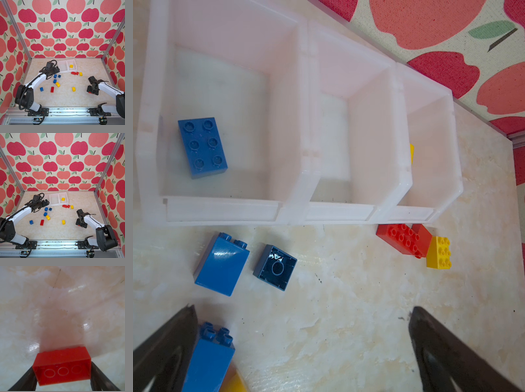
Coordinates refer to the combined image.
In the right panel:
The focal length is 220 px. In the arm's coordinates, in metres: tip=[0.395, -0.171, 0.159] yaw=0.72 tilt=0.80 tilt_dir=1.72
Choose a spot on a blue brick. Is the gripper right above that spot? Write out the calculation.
Blue brick: at (210, 356)
Where the gripper would land: (241, 276)
Gap right in the picture ≈ -0.021 m
Gap up in the picture ≈ -0.054 m
Picture right, in the arm's axes = (cos(yaw), sin(yaw)) = (cos(0.72), sin(0.72)) = (0.752, 0.659)
Picture up, in the arm's axes = (-sin(yaw), cos(yaw)) = (-0.659, 0.752)
Move = gap right × picture right + gap up × picture up = -0.021 × (0.752, 0.659) + (-0.054) × (-0.659, 0.752) = (0.020, -0.054) m
Goal = tip + move = (0.395, -0.171) + (0.020, -0.054) = (0.415, -0.225) m
Length of the move = √(0.020² + (-0.054)²) = 0.058 m
Lined up (within 0.02 m)? 0.058 ≥ 0.02, so no
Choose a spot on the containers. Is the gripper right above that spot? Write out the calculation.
Containers: at (225, 210)
Where the gripper would land: (241, 276)
Gap right in the picture ≈ -0.018 m
Gap up in the picture ≈ 0.052 m
Picture right, in the arm's axes = (cos(yaw), sin(yaw)) = (cos(0.72), sin(0.72)) = (0.752, 0.659)
Picture up, in the arm's axes = (-sin(yaw), cos(yaw)) = (-0.659, 0.752)
Move = gap right × picture right + gap up × picture up = -0.018 × (0.752, 0.659) + 0.052 × (-0.659, 0.752) = (-0.048, 0.027) m
Goal = tip + move = (0.395, -0.171) + (-0.048, 0.027) = (0.347, -0.144) m
Length of the move = √((-0.048)² + 0.027²) = 0.055 m
Lined up (within 0.02 m)? 0.055 ≥ 0.02, so no
